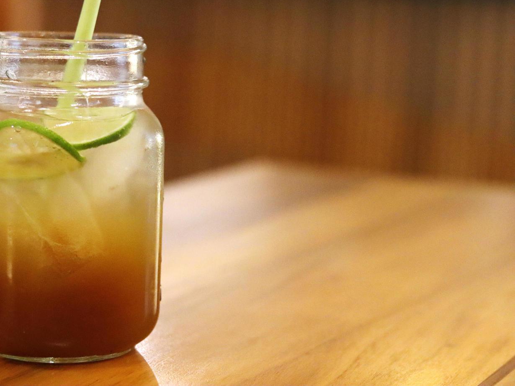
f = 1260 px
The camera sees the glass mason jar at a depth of 509 mm.
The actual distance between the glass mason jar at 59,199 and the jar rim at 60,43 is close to 64 mm.
